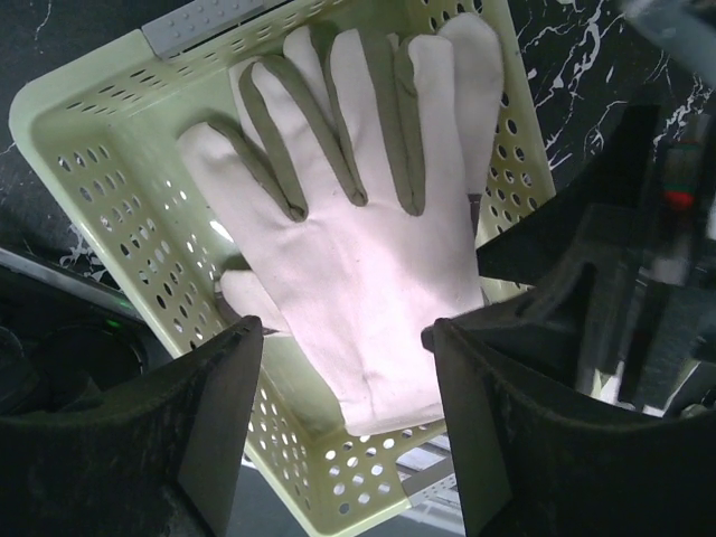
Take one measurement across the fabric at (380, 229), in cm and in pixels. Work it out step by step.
Actual span ≈ 12.7 cm
Endpoints: (239, 246), (469, 219)
Apparent span = √((469 - 239)² + (246 - 219)²) = 232 px
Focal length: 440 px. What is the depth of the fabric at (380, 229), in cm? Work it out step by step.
Distance from the camera = focal length × actual span / apparent span = 440 × 12.7 / 232 = 24.1 cm
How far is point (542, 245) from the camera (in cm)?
21.3
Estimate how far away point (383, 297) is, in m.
0.264
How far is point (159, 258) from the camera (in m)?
0.237
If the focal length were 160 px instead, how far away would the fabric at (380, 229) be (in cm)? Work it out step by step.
Distance from the camera = focal length × actual span / apparent span = 160 × 12.7 / 232 = 8.8 cm
